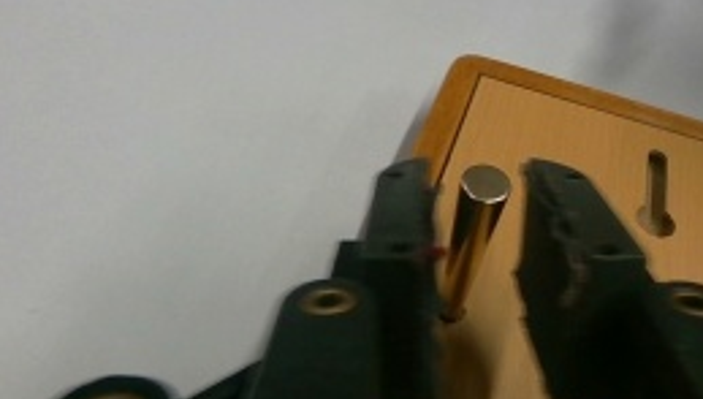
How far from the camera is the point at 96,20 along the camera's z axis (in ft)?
0.702

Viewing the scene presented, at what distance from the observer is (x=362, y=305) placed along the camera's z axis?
6.4 cm

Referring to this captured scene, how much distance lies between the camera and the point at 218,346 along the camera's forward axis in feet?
0.456

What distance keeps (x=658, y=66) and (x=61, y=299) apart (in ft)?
0.674

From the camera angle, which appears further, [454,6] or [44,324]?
[454,6]

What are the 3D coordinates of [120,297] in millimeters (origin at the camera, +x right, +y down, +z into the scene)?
(-54, 23, 147)

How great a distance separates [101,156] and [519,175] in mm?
116

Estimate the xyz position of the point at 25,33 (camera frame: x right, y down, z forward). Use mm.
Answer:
(-107, -55, 208)

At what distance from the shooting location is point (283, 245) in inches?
6.15

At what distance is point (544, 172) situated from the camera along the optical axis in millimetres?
90

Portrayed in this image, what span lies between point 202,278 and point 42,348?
36 millimetres

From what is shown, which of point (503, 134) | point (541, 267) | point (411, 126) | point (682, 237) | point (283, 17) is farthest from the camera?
point (283, 17)

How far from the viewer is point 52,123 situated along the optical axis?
0.182 metres

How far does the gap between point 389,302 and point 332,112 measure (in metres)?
0.123

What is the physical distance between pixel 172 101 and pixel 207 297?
0.234 feet

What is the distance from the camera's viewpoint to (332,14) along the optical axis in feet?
0.724

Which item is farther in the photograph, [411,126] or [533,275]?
[411,126]

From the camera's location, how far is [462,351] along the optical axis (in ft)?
0.349

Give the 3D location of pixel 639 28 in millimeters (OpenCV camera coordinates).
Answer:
(115, -69, 222)

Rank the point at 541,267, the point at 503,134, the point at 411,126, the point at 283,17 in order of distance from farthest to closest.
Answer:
the point at 283,17
the point at 411,126
the point at 503,134
the point at 541,267

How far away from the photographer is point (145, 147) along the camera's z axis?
6.95 inches

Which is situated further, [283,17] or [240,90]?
[283,17]
